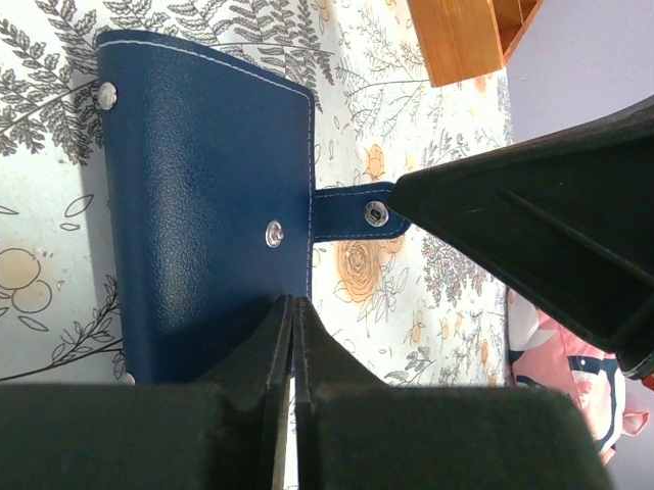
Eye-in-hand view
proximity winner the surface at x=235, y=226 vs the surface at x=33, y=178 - the surface at x=33, y=178
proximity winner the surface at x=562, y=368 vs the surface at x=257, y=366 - the surface at x=257, y=366
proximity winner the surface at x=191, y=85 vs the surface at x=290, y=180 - the surface at x=191, y=85
